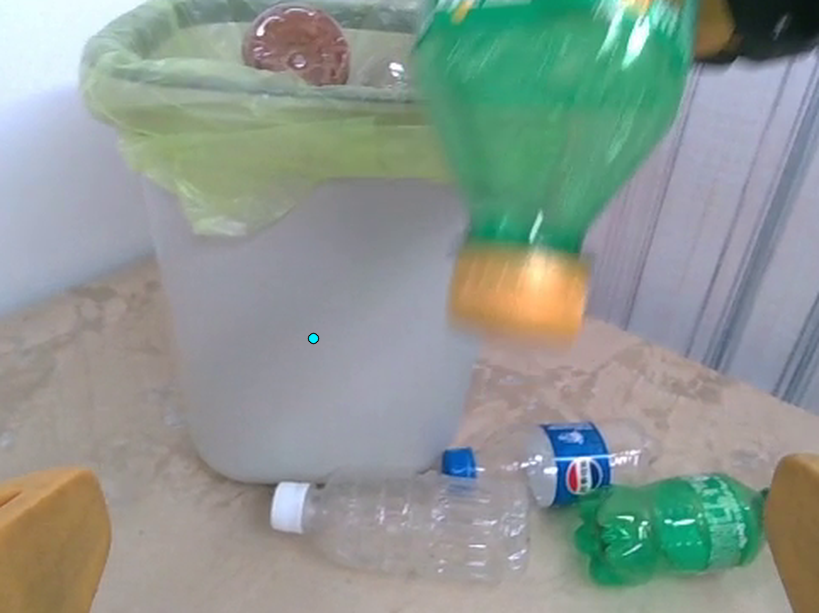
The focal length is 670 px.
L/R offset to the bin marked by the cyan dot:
0.068 m left
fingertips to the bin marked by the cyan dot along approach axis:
0.254 m
